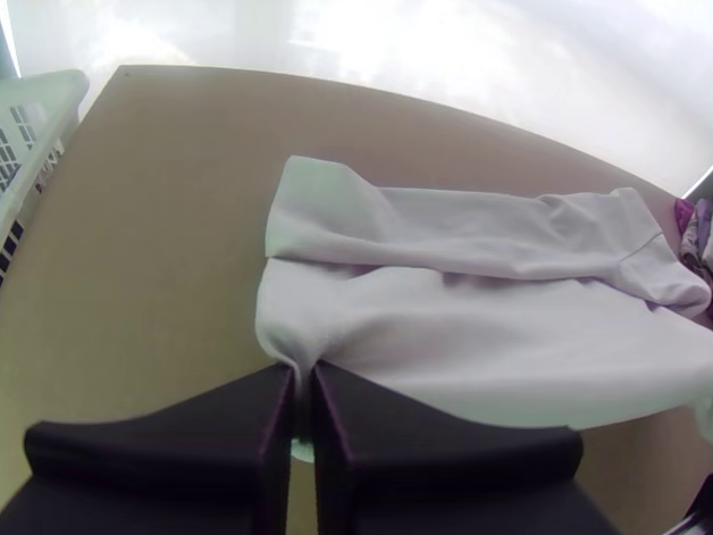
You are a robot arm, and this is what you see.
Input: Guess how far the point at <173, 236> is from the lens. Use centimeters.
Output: The image puts the point at <173, 236> at a depth of 32.5 centimetres.
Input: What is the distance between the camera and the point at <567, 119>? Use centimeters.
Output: The camera is separated from the point at <567, 119> by 79.3 centimetres.
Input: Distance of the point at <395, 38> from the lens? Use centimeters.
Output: The depth of the point at <395, 38> is 65.1 centimetres.
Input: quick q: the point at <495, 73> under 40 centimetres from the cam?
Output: no
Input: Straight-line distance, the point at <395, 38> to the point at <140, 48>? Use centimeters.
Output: A straight line from the point at <395, 38> to the point at <140, 48> would be 50.3 centimetres long.
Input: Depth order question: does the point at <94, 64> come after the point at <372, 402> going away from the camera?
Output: yes
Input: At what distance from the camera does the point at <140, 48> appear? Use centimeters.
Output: The z-distance from the camera to the point at <140, 48> is 60.2 centimetres.
